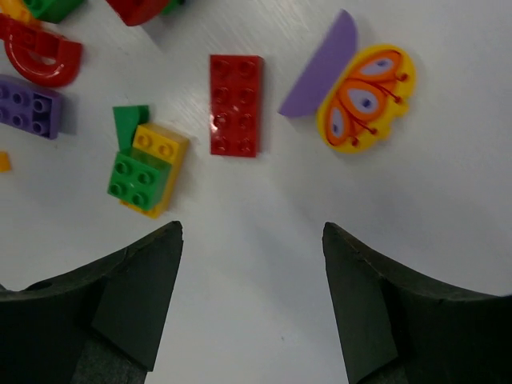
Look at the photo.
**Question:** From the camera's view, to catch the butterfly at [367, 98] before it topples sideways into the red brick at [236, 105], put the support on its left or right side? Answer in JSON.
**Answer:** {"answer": "left"}

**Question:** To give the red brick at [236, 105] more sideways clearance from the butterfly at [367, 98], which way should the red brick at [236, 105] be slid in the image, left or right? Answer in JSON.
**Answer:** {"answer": "left"}

